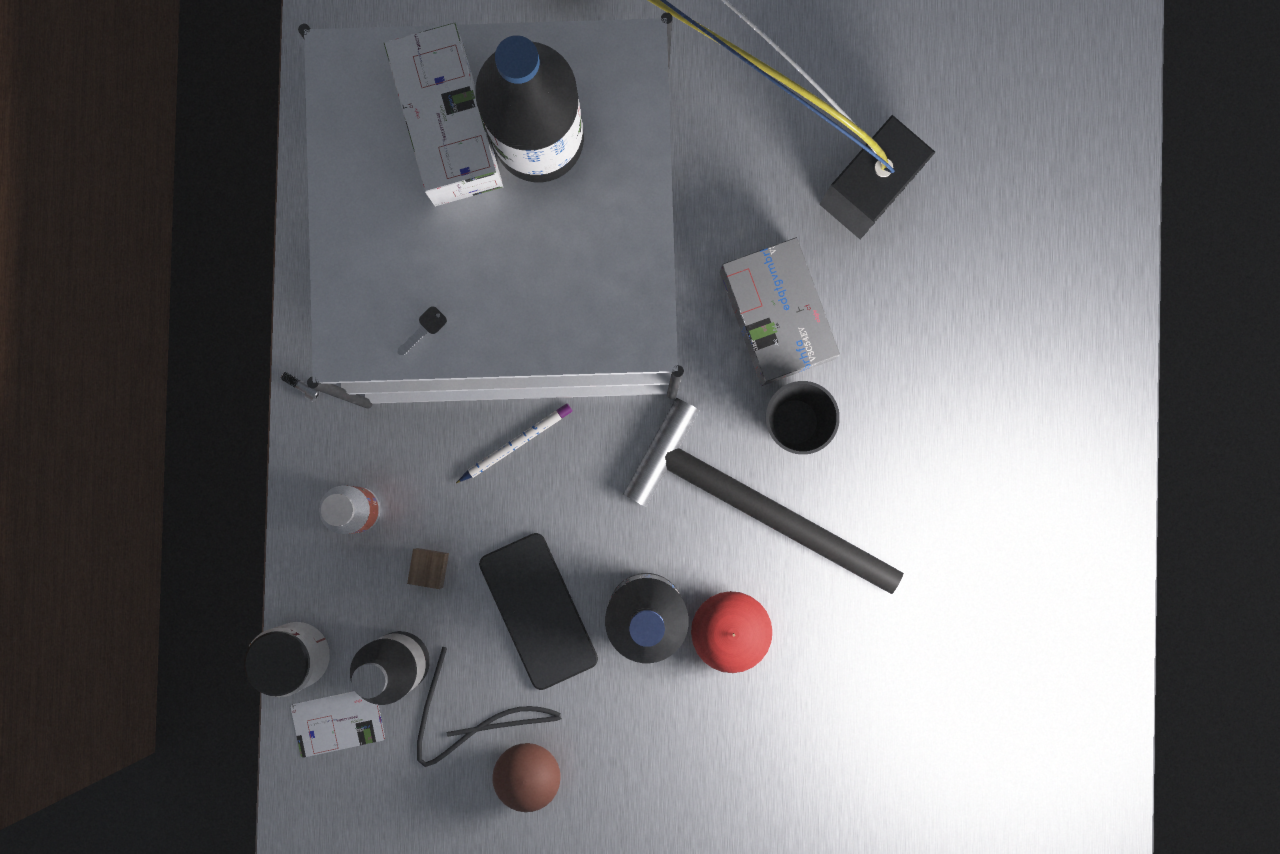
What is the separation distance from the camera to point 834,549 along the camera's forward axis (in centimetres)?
198.0

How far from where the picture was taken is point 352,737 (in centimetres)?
199.7

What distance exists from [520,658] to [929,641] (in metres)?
0.41

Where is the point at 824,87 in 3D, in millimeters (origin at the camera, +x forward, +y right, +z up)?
(2025, 186, 343)

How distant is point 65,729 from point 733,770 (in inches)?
35.13

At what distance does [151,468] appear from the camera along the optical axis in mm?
2814

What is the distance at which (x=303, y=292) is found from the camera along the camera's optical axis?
2.02m

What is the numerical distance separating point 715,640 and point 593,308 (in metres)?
0.41

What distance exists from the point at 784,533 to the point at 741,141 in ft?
1.30

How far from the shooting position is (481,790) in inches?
78.59

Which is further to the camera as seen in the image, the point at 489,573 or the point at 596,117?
the point at 489,573

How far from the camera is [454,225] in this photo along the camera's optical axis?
5.510 ft

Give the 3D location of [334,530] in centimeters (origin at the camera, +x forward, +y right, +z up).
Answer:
(190.7, -29.0, -9.8)

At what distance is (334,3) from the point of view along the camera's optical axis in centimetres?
202.8

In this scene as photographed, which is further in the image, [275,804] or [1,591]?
[1,591]

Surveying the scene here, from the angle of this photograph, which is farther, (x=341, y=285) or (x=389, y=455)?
(x=389, y=455)

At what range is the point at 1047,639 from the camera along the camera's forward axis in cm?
200.2
